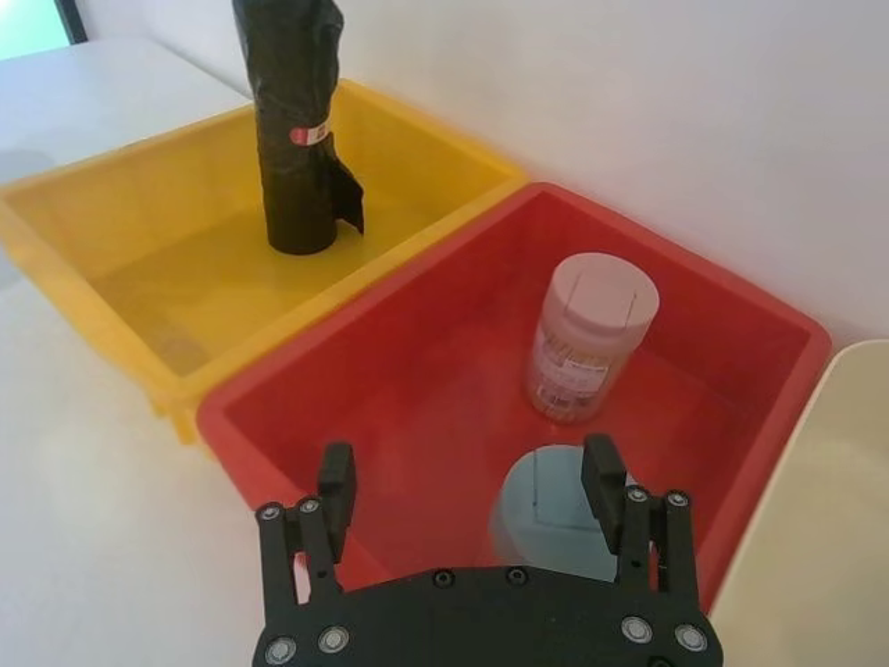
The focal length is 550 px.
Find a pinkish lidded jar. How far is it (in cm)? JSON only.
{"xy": [591, 335], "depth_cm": 24.2}
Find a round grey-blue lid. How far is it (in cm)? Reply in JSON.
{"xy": [556, 507], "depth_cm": 17.4}
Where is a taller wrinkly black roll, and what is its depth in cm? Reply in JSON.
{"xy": [295, 125], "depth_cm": 29.4}
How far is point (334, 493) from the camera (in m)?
0.156
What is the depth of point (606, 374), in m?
0.262
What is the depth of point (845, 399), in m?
0.280
